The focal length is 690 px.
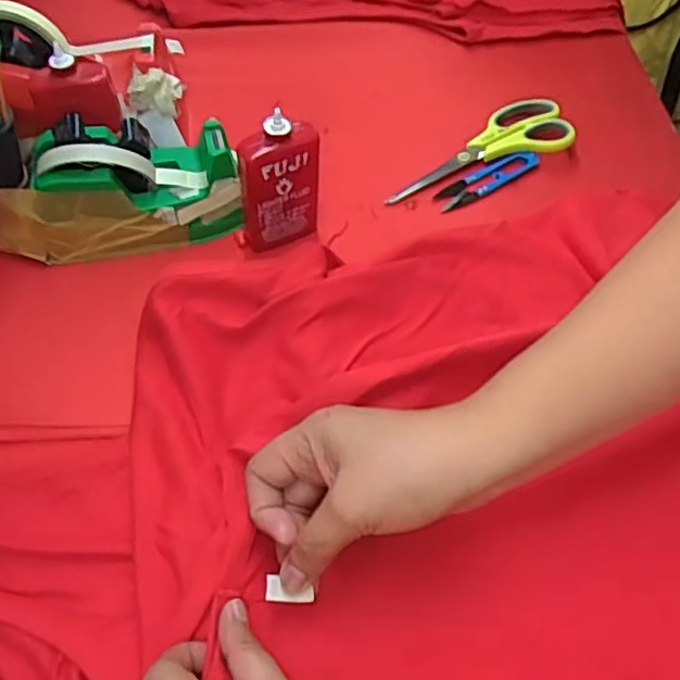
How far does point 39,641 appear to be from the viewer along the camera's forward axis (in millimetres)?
380

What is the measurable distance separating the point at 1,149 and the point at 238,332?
0.644 feet

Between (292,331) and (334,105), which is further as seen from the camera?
(334,105)

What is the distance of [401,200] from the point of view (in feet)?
1.886

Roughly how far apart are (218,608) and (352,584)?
74 millimetres

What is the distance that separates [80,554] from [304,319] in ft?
0.656

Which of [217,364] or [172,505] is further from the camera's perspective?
[217,364]

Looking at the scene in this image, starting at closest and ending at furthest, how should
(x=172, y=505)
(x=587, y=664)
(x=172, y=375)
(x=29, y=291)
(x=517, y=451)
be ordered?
(x=517, y=451), (x=587, y=664), (x=172, y=505), (x=172, y=375), (x=29, y=291)

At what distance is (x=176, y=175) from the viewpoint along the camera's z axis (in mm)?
504

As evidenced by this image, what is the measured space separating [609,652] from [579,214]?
0.320m

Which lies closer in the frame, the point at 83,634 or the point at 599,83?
the point at 83,634

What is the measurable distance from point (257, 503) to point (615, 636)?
212mm

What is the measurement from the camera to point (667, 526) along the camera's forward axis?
416 mm

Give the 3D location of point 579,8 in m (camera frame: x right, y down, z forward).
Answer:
(0.248, -0.343, 0.710)

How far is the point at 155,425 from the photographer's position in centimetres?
44.0

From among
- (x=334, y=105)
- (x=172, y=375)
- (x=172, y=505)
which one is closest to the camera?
(x=172, y=505)

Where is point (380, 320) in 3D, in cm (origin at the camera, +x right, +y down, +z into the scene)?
(2.8, -1.3, 48.2)

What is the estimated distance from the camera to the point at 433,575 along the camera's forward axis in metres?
0.393

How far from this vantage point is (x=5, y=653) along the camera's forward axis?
1.234 ft

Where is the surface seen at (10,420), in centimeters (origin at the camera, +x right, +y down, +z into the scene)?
(-21.7, 5.3, 45.1)

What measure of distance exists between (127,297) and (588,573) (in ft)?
1.202

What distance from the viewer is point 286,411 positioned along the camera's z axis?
0.447 m

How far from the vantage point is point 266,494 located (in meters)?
0.375
